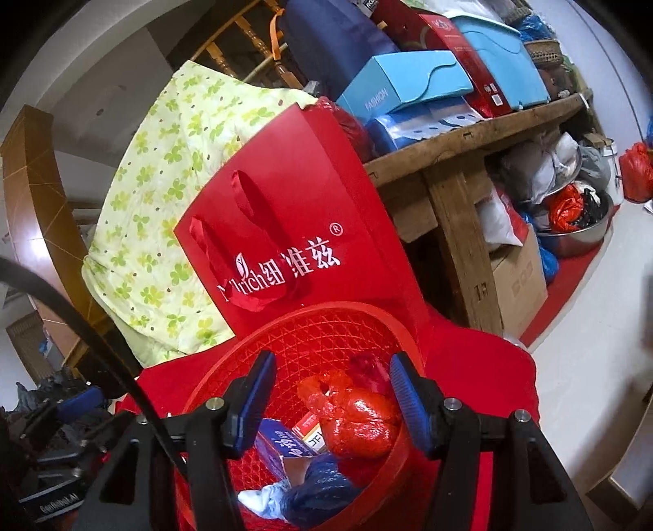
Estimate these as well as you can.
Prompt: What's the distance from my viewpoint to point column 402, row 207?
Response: approximately 39.1 centimetres

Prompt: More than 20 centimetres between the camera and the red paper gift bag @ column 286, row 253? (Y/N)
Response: Y

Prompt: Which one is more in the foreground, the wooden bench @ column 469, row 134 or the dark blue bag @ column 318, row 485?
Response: the dark blue bag

